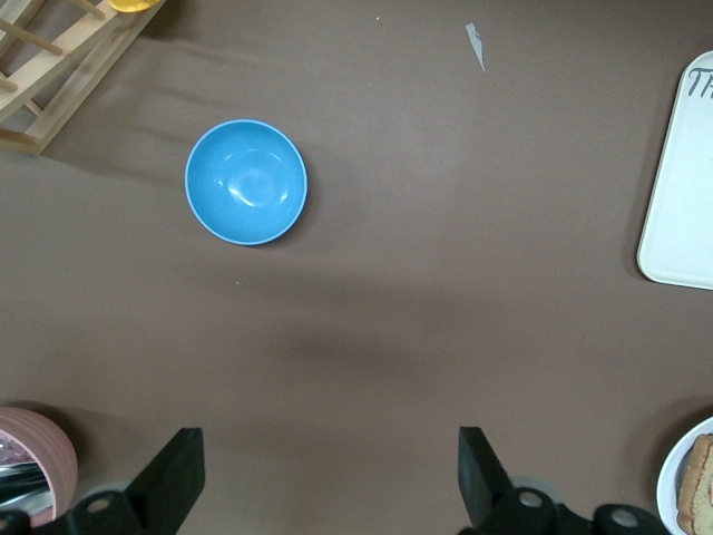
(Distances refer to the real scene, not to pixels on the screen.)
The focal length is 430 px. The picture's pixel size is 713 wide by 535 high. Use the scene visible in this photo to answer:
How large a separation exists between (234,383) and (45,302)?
0.26 metres

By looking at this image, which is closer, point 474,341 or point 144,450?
point 474,341

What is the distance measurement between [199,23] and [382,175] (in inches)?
10.69

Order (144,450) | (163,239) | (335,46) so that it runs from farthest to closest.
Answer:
(144,450) → (163,239) → (335,46)

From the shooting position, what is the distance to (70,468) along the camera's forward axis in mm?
537

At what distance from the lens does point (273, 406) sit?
1.845 feet

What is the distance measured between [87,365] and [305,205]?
357 millimetres

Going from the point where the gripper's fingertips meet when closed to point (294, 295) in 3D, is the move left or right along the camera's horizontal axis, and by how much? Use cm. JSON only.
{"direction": "left", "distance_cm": 7.1}

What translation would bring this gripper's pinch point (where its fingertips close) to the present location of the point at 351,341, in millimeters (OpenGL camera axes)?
(0, -25, -382)

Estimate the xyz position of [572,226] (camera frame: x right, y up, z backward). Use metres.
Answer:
(0.255, 0.055, -0.516)

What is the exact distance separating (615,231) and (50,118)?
2.232 feet

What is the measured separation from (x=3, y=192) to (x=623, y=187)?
751 mm

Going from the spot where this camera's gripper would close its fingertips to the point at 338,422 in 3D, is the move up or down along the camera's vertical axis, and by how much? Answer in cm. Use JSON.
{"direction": "down", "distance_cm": 13.5}

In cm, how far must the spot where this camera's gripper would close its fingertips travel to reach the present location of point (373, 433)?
42.8

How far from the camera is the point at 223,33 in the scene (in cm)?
49.2

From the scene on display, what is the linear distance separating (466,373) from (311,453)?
230 mm

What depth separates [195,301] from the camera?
1.782 ft

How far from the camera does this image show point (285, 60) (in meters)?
0.49

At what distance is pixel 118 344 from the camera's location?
55.5cm

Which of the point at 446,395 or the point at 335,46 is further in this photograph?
the point at 446,395

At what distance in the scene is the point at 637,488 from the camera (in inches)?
22.36

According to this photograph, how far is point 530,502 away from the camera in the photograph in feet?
0.33

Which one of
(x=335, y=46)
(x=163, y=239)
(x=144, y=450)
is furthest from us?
(x=144, y=450)

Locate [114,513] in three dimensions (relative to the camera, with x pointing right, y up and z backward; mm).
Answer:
(-58, -57, -101)

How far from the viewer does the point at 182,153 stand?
0.51 m

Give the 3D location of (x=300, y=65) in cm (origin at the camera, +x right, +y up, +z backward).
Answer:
(-6.9, 23.8, -49.5)
